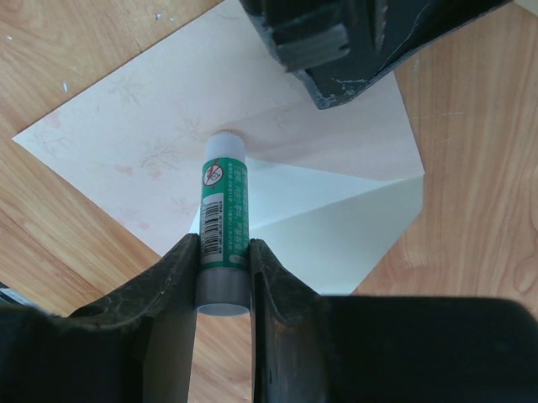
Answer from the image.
Prompt: Give the depth of the glue stick relative to the camera.
Response: The glue stick sits about 12.3 centimeters away.

Prompt: width check, the glue stick vs 0.7 centimeters: is it wider
Response: yes

